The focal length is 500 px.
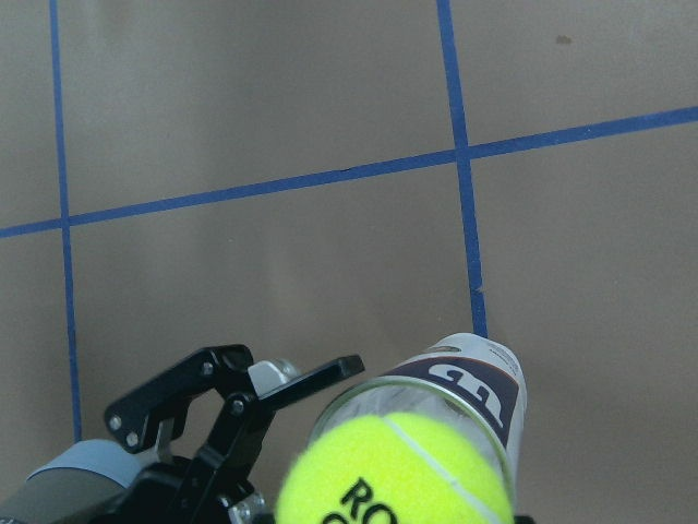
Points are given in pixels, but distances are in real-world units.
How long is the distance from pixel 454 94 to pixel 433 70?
0.086 feet

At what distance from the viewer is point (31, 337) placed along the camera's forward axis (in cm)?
53.2

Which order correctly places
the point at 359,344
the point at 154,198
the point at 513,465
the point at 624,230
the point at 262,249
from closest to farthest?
the point at 513,465, the point at 624,230, the point at 359,344, the point at 262,249, the point at 154,198

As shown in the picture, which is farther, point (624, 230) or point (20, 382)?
point (20, 382)

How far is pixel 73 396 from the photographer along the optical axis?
0.510 metres

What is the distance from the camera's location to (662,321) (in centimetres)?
33.7

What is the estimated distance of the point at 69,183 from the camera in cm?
51.7

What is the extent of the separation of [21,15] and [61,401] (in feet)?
1.369

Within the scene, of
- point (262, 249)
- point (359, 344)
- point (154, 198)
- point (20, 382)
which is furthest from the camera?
point (20, 382)

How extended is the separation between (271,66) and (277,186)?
4.18 inches

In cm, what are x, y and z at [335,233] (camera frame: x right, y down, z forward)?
(-1.2, -2.3, 41.8)

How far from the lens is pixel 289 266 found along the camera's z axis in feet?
1.414

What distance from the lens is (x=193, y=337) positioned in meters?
0.463

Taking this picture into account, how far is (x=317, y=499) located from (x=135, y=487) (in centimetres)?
14.3

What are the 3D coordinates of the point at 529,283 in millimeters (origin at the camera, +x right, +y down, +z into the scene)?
(131, 17, 366)

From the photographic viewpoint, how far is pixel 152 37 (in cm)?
48.5

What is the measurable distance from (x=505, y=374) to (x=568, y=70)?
0.229 metres

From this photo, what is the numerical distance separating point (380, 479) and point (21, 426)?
55.8 centimetres

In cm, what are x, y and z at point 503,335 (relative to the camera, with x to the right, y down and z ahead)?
(11.4, 5.6, 37.1)

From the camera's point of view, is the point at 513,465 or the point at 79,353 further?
the point at 79,353

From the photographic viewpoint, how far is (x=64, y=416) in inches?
20.21

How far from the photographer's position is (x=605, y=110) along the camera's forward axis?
1.152ft

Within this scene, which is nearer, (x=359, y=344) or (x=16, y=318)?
(x=359, y=344)
